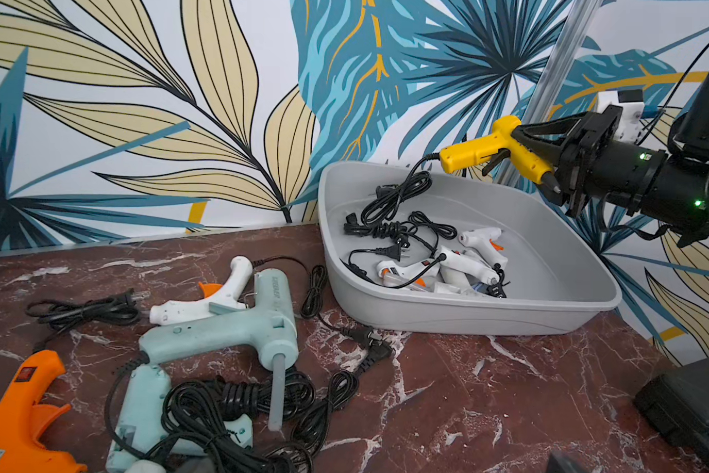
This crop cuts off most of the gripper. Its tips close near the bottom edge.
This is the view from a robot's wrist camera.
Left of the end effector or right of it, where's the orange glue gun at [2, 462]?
It's left for the orange glue gun at [2, 462].

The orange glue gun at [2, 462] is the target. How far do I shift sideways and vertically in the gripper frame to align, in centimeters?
It's 28.4 centimeters left and 14.9 centimeters down.

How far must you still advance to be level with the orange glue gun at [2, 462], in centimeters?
Looks like 11.1 centimeters.

